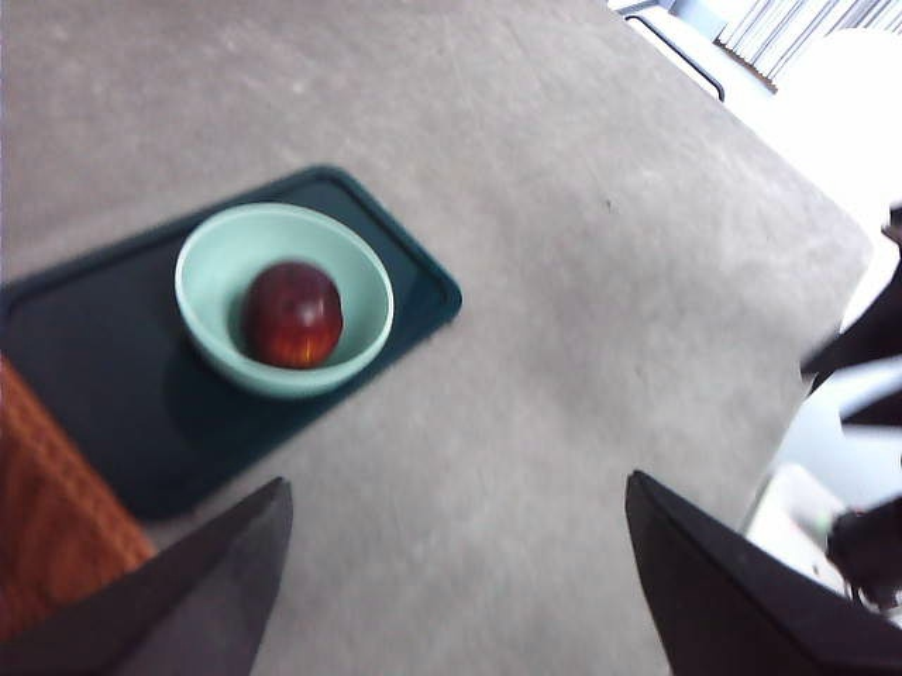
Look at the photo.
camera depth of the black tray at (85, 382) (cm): 34.9
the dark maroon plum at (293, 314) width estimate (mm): 55
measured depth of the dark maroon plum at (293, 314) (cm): 36.0
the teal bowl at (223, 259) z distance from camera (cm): 39.2
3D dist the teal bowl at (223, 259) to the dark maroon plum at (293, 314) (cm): 7.0
